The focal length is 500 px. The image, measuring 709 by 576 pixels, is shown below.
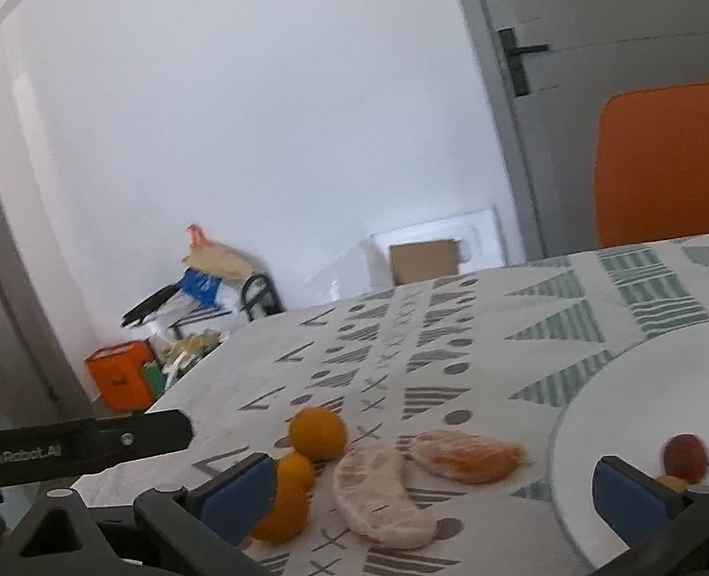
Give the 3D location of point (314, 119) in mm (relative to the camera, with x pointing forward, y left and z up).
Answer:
(1792, 162, 623)

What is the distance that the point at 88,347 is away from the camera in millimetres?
2572

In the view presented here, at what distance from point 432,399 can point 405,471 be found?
0.072m

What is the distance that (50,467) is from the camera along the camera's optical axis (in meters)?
0.161

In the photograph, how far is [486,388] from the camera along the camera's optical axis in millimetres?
327

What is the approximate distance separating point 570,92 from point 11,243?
271.6cm

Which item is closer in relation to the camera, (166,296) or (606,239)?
(606,239)

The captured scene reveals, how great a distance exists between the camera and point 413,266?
1.820 m

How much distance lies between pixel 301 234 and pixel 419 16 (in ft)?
3.065

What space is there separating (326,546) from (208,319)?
74.18 inches

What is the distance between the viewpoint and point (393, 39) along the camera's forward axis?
5.234ft

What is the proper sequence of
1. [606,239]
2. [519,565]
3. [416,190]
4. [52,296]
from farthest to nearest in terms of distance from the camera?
[52,296] → [416,190] → [606,239] → [519,565]

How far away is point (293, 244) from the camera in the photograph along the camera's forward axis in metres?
2.005

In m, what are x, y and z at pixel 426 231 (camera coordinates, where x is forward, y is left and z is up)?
(1.796, -0.256, 0.207)

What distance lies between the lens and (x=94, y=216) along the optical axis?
7.460 feet

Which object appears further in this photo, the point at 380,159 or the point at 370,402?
the point at 380,159

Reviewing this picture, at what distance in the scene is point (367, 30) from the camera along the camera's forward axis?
160.9 centimetres

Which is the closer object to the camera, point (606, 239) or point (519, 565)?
point (519, 565)

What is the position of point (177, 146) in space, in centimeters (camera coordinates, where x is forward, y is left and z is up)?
(200.3, 76.7, 60.9)

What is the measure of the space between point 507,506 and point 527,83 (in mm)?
1582

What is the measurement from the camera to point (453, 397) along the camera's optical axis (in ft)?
1.099

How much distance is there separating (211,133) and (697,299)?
1.926 meters

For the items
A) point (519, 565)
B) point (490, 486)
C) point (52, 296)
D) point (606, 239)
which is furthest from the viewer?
point (52, 296)
